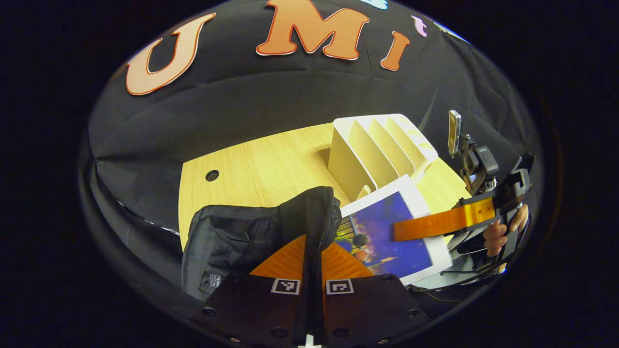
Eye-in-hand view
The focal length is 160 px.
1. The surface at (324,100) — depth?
57.0 cm
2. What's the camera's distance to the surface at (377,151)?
38.7 cm
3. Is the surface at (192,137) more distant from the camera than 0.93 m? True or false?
false
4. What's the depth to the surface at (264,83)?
39.6 cm
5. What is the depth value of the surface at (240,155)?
55.8 cm
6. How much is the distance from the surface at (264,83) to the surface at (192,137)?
34.2 cm
